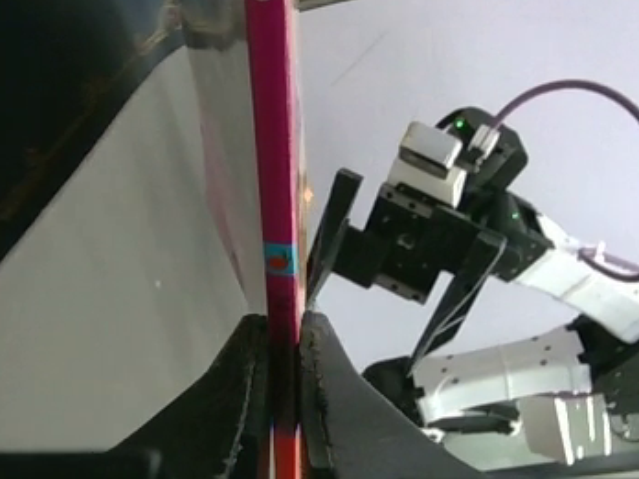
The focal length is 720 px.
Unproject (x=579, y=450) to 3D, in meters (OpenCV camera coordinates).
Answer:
(0.371, 0.302, 1.047)

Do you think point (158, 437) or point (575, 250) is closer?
point (158, 437)

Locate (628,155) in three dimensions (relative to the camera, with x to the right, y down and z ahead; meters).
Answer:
(0.455, -0.125, 1.080)

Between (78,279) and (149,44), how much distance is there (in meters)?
0.191

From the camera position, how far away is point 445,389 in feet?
2.754

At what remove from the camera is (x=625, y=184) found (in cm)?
110.6

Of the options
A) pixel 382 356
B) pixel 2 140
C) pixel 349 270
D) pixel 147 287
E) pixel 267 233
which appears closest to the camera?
pixel 267 233

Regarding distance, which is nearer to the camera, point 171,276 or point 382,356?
point 171,276

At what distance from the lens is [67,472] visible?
0.034 metres

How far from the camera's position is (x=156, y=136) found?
21.60 inches

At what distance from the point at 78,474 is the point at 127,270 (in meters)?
0.425

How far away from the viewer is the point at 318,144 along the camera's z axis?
1.064m

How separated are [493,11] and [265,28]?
95.4cm

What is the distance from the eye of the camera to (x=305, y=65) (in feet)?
3.296

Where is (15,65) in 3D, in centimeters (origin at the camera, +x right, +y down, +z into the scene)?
(-6.6, -3.8, 15.2)

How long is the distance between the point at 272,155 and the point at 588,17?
0.989 meters

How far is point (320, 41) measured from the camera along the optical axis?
38.86 inches

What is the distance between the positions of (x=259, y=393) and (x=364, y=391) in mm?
15

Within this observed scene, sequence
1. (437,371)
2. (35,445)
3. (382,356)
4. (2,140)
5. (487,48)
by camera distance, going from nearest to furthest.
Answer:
(2,140)
(35,445)
(437,371)
(487,48)
(382,356)

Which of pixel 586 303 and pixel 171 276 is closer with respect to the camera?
pixel 171 276

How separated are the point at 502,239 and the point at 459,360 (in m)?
0.324

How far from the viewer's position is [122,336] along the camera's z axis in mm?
417

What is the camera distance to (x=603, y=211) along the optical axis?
1131 mm
